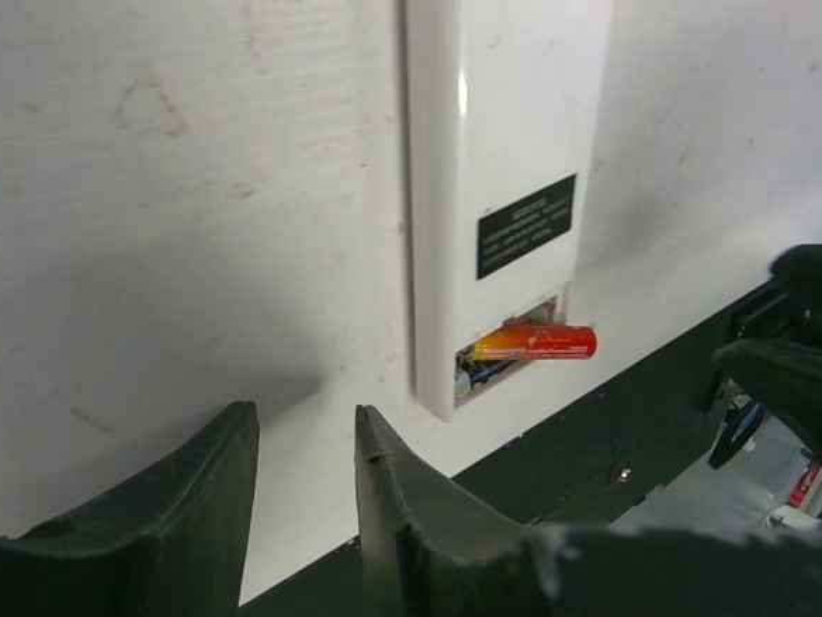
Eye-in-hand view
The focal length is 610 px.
Would the gripper's straight-line trajectory pass more than 2.8 cm from the reddish battery at [537, 343]?
Yes

From the black label at [533, 221], in which camera directions and by how much does the reddish battery at [537, 343] lie? Left/right, up/down, forward/back please. I need it in centimetres. No need to be exact.
1 cm to the right / 3 cm down / 2 cm forward

